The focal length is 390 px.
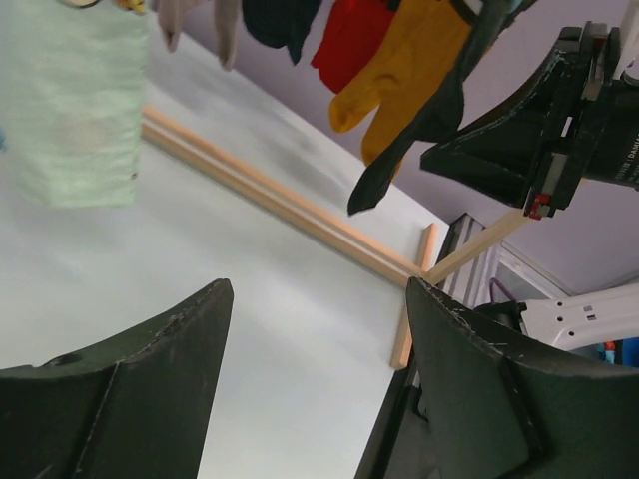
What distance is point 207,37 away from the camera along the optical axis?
2.288ft

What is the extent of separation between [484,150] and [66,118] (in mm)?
298

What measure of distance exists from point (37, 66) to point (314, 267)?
0.379m

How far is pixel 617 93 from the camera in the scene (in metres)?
0.195

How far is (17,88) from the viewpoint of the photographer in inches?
10.58

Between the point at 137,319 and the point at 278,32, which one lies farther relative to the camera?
the point at 278,32

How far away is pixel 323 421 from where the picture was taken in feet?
1.483

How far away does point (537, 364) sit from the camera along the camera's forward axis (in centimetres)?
6.9

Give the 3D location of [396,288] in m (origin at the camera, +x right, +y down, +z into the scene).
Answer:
(0.117, 0.075, 0.596)

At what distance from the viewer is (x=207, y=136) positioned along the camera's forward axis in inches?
23.39

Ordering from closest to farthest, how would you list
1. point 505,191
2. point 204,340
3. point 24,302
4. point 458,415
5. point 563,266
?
point 458,415 < point 204,340 < point 505,191 < point 24,302 < point 563,266

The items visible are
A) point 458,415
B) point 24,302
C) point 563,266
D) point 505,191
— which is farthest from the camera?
point 563,266

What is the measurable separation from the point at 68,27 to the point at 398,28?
0.324 metres

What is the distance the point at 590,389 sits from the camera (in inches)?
1.89

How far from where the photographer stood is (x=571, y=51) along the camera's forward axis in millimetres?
210

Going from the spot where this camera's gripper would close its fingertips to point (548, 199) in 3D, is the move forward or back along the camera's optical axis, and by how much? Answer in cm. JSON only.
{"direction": "forward", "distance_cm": 9.1}

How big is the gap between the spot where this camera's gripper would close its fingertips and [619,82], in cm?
18.5

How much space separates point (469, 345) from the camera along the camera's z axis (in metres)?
0.088

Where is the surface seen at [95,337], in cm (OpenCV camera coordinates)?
(-23.0, 10.1, 39.6)

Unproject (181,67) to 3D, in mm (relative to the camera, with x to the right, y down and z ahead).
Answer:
(-231, -286, 646)

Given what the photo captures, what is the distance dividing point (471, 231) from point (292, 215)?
367 mm

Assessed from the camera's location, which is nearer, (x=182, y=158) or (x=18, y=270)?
(x=18, y=270)

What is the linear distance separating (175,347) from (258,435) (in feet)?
1.222

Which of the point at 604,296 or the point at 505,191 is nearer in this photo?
the point at 505,191

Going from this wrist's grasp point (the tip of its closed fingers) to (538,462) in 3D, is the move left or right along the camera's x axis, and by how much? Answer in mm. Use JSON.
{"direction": "right", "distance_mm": 39}

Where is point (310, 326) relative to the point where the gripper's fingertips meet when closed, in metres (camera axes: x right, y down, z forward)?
(-0.011, 0.095, 0.357)

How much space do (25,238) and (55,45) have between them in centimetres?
25.0
